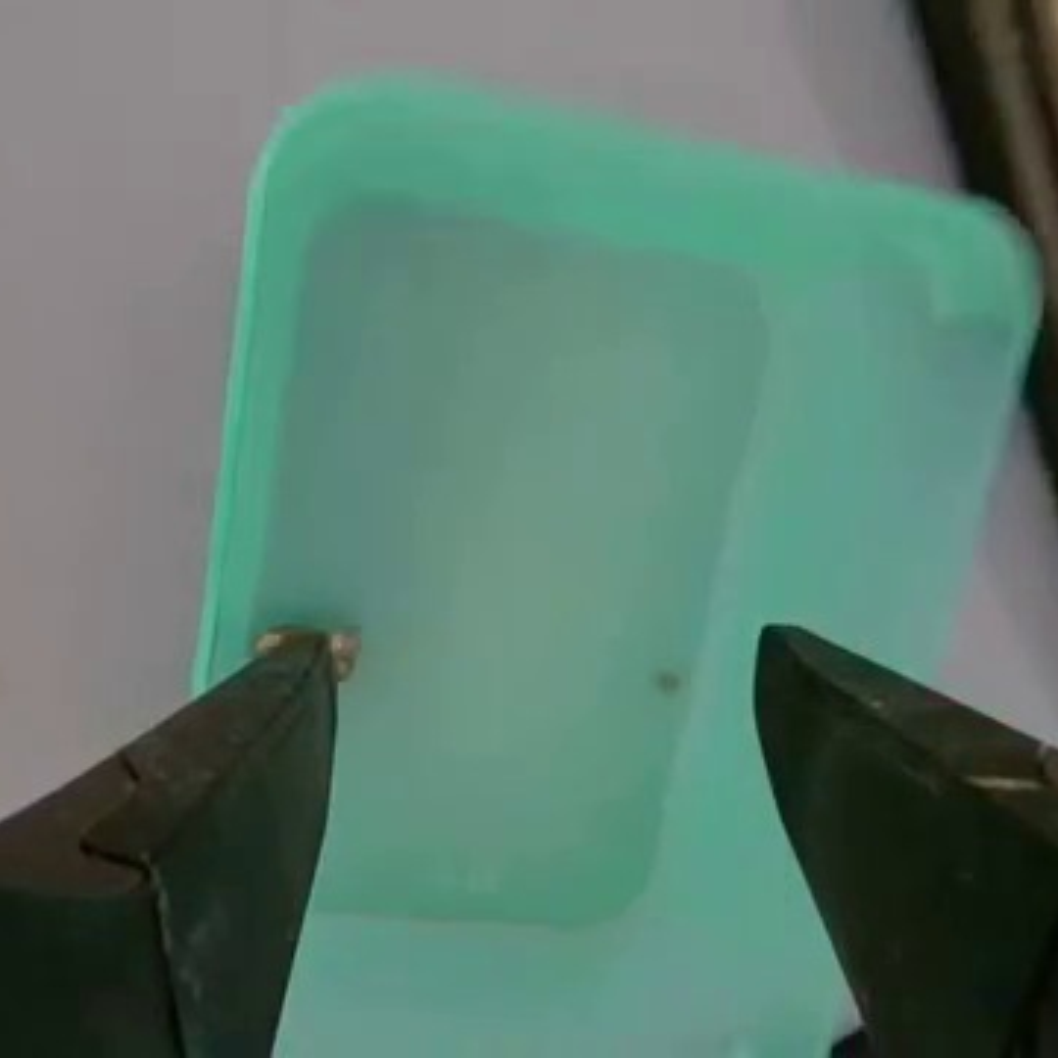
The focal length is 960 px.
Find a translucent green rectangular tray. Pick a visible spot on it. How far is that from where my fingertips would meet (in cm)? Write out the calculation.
Where the fingertips would meet: pixel (543, 690), depth ≈ 10.9 cm
Translucent green rectangular tray: pixel (627, 354), depth ≈ 21.4 cm
Forward = object depth − fingertip depth = 21.4 − 10.9 = 10.5 cm
Right of the fingertips ≈ 2.9 cm
Down from the fingertips ≈ -5.7 cm
Distance = √(forward² + right² + down²) = √(10.5² + 2.9² + (-5.7)²) = 12.3 cm
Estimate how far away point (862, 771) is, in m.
0.08
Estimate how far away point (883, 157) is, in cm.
21.4
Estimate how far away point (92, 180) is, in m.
0.19
